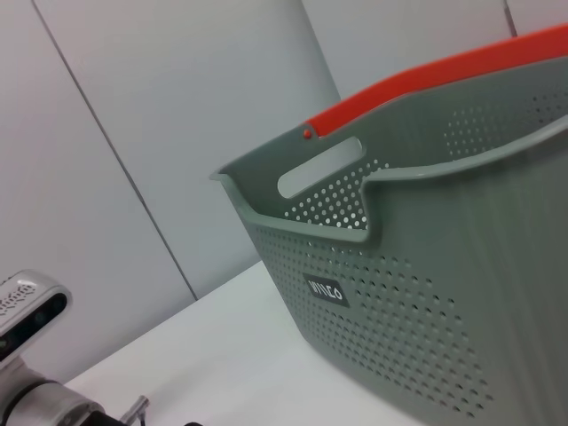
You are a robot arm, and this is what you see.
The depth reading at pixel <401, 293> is 297 millimeters.
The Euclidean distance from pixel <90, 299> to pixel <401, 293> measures 572 millimeters.
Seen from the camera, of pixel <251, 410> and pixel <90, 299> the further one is pixel <90, 299>.
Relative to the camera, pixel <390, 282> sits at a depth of 300 millimeters.
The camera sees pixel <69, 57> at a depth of 709 millimeters.
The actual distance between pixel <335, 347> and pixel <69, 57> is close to 527 millimeters.
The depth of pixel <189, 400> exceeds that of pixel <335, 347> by 106 millimeters.
